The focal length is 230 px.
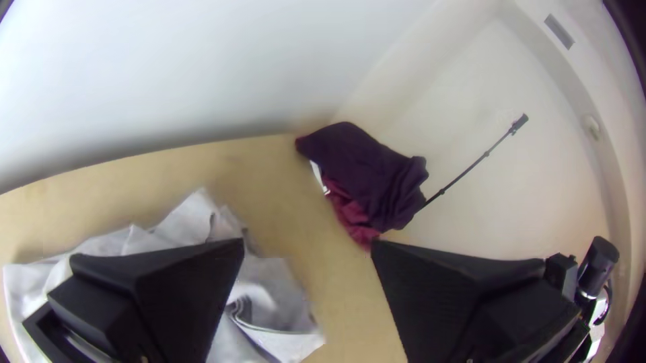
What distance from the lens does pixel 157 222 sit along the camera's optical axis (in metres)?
0.221

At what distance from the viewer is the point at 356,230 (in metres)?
0.391

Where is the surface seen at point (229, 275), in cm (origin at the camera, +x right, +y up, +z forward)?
(-3.4, -3.9, 9.1)

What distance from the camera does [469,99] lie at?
1220mm

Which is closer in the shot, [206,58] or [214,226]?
[214,226]

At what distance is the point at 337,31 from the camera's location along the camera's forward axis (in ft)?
1.497

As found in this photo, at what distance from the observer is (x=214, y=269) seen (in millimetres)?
78

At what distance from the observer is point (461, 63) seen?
1183 millimetres

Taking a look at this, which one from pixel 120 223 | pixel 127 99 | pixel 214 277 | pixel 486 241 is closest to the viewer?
pixel 214 277

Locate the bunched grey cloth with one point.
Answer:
[270,285]

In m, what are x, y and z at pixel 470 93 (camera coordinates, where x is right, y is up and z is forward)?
(1.116, 0.636, 1.206)

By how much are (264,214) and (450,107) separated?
5.125 ft

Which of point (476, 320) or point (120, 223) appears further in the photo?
point (120, 223)

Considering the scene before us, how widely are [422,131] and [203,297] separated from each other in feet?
5.610

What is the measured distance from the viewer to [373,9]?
17.48 inches

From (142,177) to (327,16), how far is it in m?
0.456

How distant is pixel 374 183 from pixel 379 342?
27.6cm

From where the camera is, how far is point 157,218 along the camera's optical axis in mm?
224
